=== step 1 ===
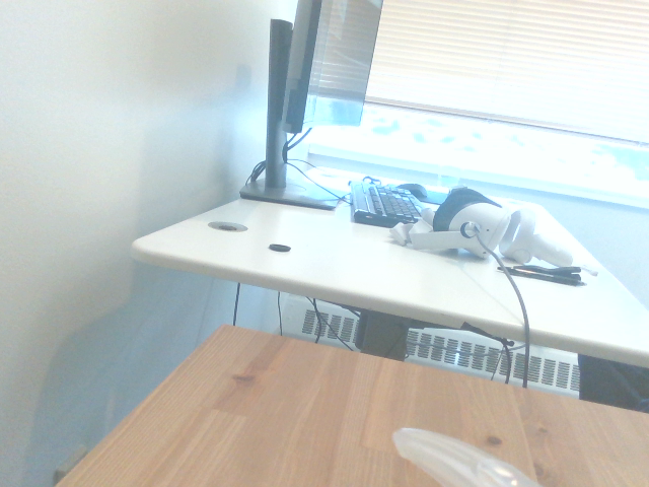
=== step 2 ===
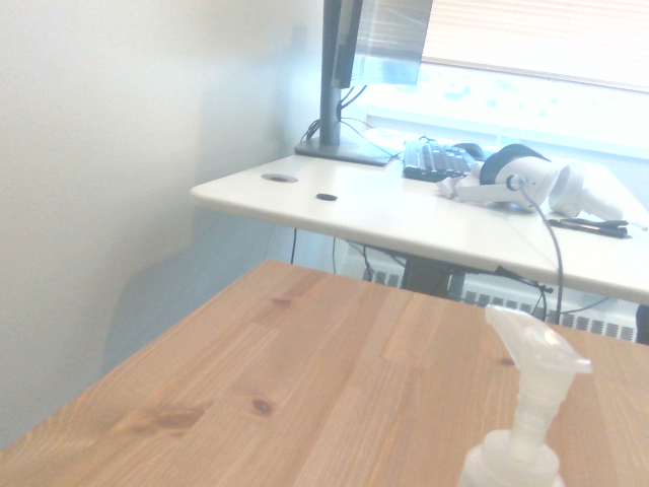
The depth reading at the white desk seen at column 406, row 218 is ninety-nine centimetres.
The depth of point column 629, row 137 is two hundred eleven centimetres.
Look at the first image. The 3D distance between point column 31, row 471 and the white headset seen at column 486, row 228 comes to eighty-one centimetres.
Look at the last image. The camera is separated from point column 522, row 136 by two hundred twenty-one centimetres.
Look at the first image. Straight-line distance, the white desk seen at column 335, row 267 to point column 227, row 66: sixty-nine centimetres.
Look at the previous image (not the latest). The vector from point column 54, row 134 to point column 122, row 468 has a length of fifty-four centimetres.
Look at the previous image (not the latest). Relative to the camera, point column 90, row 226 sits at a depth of ninety-five centimetres.
